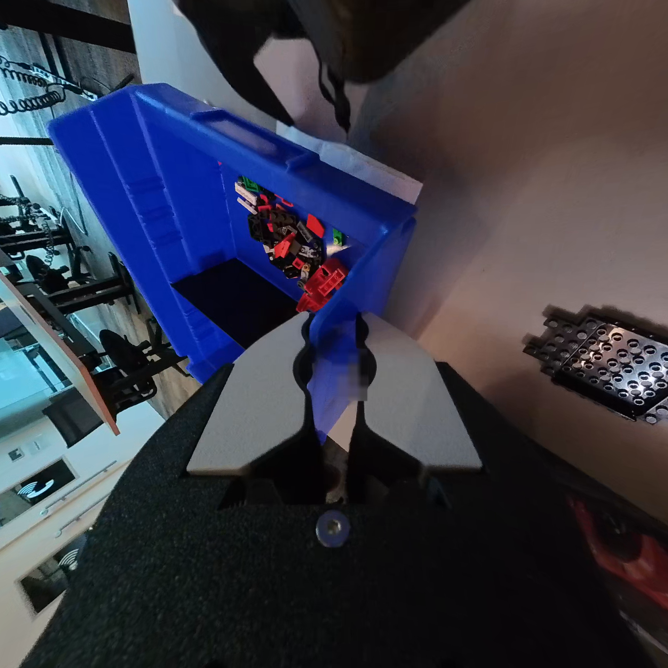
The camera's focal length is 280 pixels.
I need to know which is nearer the camera, the grey table @ (524,162) or the point at (446,239). I'd say the grey table @ (524,162).
From this vantage point, how far off is the blue plastic bin @ (162,198)? [centimeters] It's about 23.2cm away.
depth from camera for the point at (155,220)
[centimeters] Around 23.6cm.
How far back from the lens is the point at (274,38)? [centimeters] Roughly 11.9cm.
What margin of depth does the point at (93,72) have over the point at (595,150)? [centimeters] Roughly 139.3cm.
What distance is the point at (607,443) from the camera at? [centimeters] Roughly 19.8cm.
If I'm looking through this camera, how far away is the point at (359,308)? [centimeters] 13.9cm or so.
